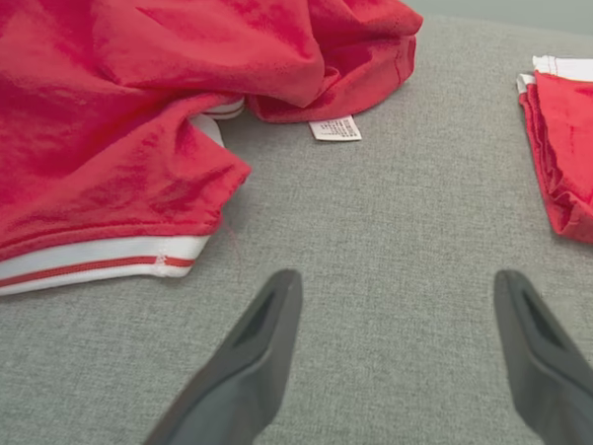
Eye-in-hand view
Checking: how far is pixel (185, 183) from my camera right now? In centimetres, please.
20.2
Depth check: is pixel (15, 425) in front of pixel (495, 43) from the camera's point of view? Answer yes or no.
Yes
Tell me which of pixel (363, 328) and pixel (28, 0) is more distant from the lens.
pixel (28, 0)
